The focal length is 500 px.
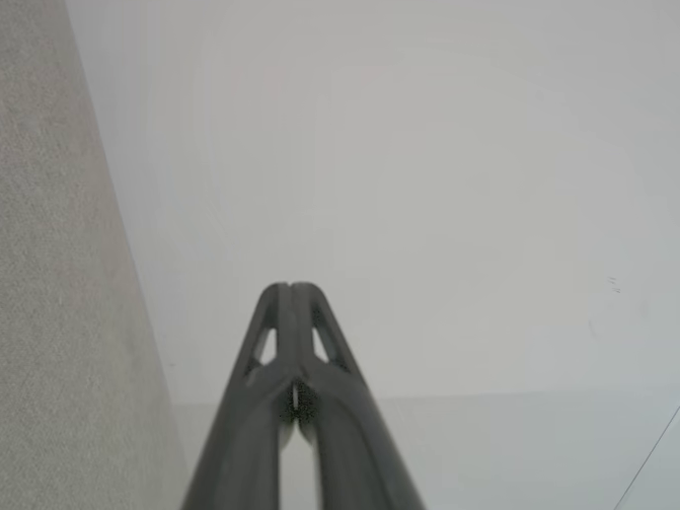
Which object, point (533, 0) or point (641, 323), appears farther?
point (641, 323)

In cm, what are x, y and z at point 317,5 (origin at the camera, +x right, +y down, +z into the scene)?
(-2.2, -24.7, 47.4)

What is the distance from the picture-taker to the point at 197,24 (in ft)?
1.578

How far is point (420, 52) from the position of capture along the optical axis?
0.503 m

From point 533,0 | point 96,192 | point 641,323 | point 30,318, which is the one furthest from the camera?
point 641,323

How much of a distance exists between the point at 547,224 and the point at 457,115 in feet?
0.613

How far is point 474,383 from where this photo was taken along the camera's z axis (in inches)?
31.38

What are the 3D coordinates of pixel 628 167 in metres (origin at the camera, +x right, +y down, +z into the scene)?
(0.326, -0.100, 0.581)

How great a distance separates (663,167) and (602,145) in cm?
8.2

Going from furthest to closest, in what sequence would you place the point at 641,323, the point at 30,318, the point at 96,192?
1. the point at 641,323
2. the point at 96,192
3. the point at 30,318

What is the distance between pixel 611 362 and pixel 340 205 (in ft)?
1.594

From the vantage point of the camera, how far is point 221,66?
19.89 inches

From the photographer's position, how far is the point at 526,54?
19.82 inches

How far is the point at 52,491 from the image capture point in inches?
10.11

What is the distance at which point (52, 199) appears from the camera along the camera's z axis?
269mm

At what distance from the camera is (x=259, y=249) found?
64.2cm

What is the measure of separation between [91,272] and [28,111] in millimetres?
111

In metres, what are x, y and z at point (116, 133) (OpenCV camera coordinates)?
(-0.262, -0.143, 0.553)

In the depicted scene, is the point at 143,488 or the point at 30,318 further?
the point at 143,488

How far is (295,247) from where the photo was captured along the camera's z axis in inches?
25.20

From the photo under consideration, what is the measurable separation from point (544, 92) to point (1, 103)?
1.626 ft

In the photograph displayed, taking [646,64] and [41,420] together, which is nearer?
[41,420]

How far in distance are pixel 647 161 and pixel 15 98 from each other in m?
0.616
